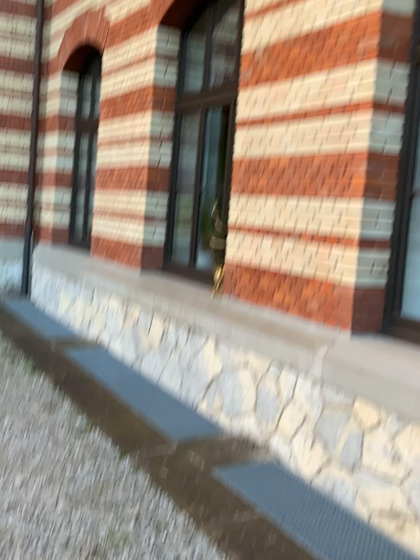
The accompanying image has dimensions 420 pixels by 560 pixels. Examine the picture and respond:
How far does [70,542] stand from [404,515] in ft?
5.40

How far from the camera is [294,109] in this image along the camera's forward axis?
4.74 m

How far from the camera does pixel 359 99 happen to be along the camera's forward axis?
167 inches

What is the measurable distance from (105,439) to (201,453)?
2.05ft

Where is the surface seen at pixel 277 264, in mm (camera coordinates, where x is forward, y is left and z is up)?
(4883, -451, 105)

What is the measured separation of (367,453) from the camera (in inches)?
156

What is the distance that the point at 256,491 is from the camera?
393cm

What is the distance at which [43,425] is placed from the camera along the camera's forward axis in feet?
15.5

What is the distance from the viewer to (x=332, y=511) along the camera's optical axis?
3.78 metres

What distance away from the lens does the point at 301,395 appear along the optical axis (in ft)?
14.8

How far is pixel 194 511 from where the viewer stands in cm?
371

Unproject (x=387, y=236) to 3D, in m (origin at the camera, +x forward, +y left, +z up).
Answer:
(4.19, -1.02, 0.25)

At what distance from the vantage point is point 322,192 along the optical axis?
4.53 metres

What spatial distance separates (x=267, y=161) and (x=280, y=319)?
1.09 m

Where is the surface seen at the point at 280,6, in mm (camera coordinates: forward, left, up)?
(4882, -480, 1852)
